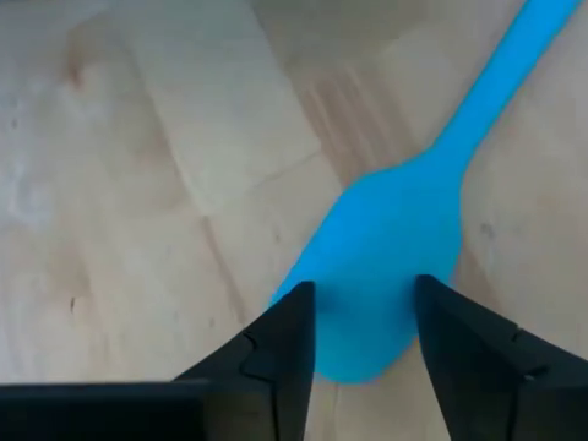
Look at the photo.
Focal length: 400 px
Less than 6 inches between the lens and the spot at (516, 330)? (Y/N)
Y
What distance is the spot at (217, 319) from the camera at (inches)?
4.2 inches
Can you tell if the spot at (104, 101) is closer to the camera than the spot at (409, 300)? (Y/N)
N
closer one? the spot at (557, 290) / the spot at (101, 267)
The spot at (557, 290)
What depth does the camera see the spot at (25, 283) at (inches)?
4.9 inches
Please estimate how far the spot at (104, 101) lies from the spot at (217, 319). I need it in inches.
2.8 inches
